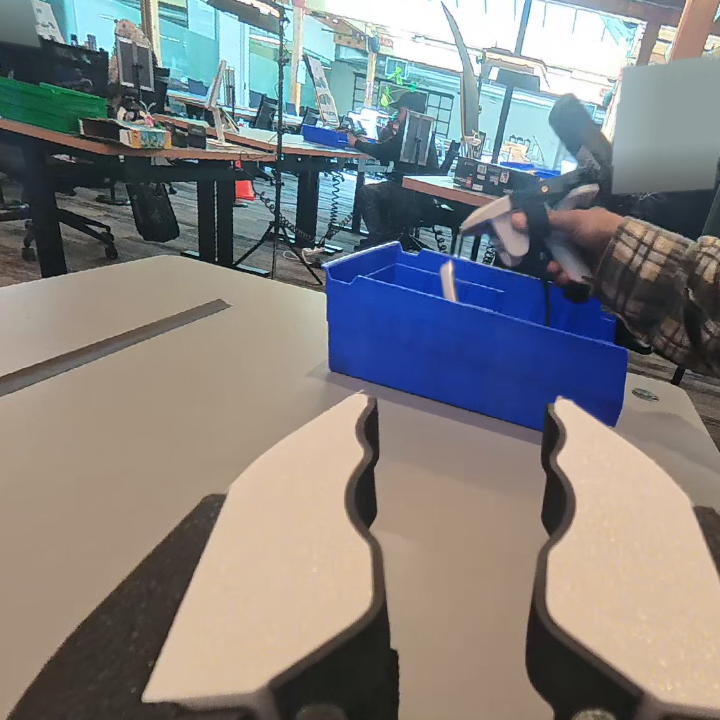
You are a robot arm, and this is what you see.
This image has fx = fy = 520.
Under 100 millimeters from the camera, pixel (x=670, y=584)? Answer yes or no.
Yes
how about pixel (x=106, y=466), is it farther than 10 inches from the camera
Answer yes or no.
Yes
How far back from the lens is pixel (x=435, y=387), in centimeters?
50.3
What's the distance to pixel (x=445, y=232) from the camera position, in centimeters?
406.5
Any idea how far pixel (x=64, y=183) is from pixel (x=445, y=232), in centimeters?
234.2
